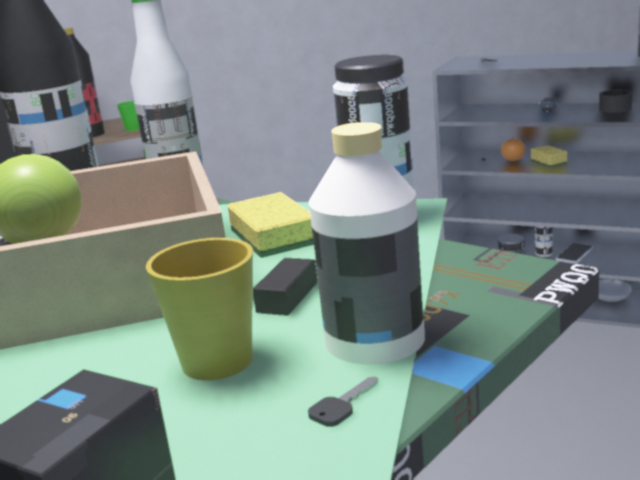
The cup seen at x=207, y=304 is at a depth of 48 cm.
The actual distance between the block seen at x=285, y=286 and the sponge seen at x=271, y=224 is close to 12 cm.
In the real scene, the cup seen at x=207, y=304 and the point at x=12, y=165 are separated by 23 cm, point to point.
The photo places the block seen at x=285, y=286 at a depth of 58 cm.
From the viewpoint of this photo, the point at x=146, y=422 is 34 cm away.
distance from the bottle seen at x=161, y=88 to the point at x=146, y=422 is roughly 52 cm
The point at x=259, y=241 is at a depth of 69 cm.
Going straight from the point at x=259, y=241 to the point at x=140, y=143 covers 231 cm.
